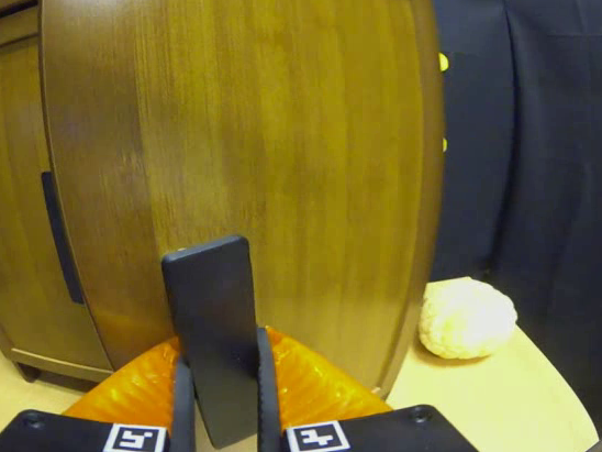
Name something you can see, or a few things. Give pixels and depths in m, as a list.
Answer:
- cream ball (466, 318): 0.489 m

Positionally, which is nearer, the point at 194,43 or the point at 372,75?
the point at 194,43

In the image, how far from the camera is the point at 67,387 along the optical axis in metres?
0.385

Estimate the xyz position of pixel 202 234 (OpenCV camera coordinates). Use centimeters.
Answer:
(-3.9, 0.4, 13.6)

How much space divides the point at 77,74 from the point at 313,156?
118 mm

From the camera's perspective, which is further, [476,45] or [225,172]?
[476,45]

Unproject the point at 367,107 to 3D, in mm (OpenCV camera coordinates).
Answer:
(40, -74, 188)

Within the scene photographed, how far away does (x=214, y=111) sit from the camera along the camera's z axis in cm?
13.1

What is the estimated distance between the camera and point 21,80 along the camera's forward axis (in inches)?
7.74

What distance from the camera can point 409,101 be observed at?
21.0 cm

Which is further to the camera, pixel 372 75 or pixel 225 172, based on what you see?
pixel 372 75

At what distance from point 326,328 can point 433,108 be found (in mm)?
184

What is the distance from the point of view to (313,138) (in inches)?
6.68

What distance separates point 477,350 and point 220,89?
1.779ft

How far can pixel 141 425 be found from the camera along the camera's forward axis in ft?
0.261

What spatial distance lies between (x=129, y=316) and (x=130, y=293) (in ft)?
0.038

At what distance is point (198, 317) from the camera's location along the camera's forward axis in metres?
0.123

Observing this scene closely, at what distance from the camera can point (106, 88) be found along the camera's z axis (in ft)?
0.299
